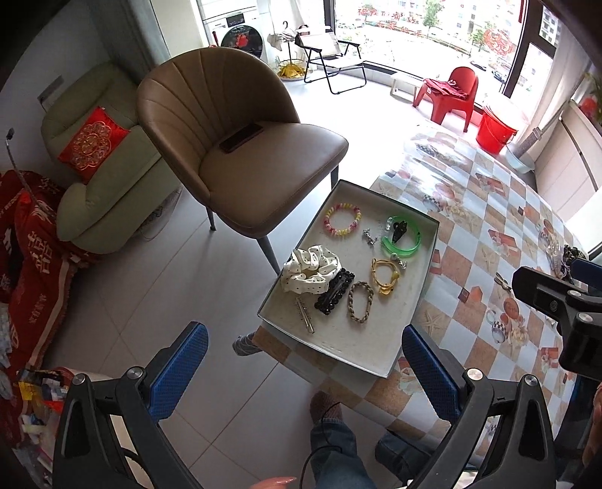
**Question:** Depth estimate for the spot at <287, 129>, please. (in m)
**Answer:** 0.741m

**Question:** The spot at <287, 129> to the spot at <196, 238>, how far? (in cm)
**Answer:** 70.9cm

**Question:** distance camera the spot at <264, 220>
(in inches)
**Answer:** 23.3in

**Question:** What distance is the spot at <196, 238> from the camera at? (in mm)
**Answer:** 1105mm

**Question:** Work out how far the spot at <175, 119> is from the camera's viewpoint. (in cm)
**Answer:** 57.1cm

